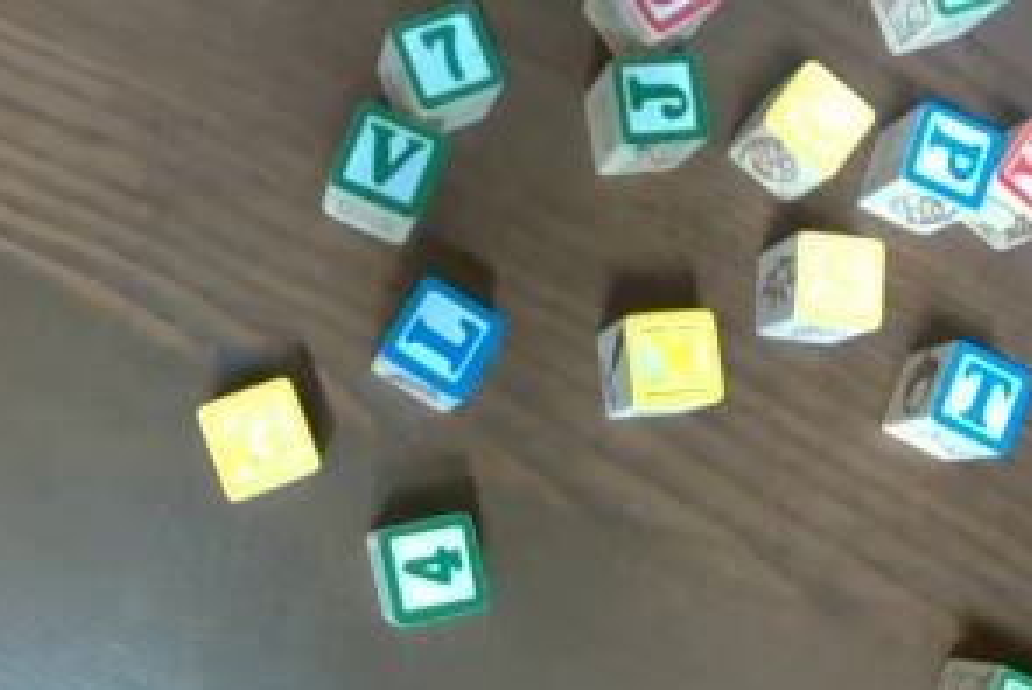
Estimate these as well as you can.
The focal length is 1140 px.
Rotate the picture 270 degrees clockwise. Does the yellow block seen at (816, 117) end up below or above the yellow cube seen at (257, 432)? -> Above
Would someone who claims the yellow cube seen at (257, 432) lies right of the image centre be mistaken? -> Yes
